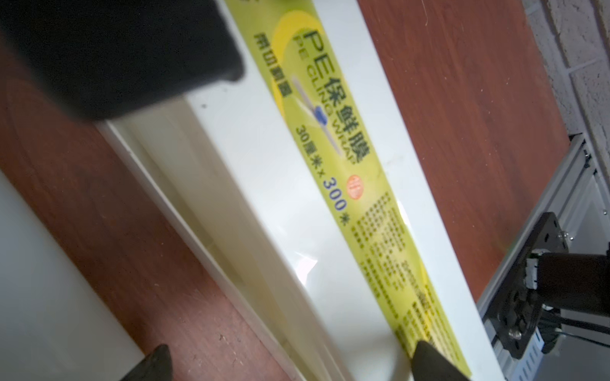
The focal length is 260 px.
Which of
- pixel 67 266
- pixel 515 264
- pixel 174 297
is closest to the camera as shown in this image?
pixel 67 266

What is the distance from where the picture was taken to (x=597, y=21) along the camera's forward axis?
39.8 cm

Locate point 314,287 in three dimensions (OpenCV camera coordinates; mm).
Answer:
(3, 27, 75)

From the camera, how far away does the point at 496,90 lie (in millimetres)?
349

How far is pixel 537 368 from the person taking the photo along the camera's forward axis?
324 mm

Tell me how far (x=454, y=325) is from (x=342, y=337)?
5.7 cm

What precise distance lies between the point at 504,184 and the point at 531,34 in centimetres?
24.5

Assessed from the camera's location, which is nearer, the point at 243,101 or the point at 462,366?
the point at 243,101

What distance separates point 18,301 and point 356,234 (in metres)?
0.139

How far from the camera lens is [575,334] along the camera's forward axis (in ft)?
1.142

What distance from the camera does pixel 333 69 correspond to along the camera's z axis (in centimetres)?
8.1

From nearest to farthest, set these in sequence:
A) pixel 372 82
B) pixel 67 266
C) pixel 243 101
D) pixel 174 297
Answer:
pixel 243 101 → pixel 372 82 → pixel 67 266 → pixel 174 297

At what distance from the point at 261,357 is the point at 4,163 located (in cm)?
17.1

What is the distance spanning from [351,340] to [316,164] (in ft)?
0.175

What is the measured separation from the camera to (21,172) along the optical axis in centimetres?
12.2

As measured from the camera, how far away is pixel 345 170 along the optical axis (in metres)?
0.082

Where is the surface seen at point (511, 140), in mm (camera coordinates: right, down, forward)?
(272, -61, 353)

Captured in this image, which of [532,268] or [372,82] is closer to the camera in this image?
[372,82]

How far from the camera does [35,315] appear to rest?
0.334 ft

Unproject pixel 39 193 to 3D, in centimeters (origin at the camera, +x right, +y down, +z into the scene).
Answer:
(-13.4, 0.1, 12.4)

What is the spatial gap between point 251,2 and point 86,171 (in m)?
0.129

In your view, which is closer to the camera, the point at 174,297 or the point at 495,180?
the point at 174,297

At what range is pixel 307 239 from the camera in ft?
0.243
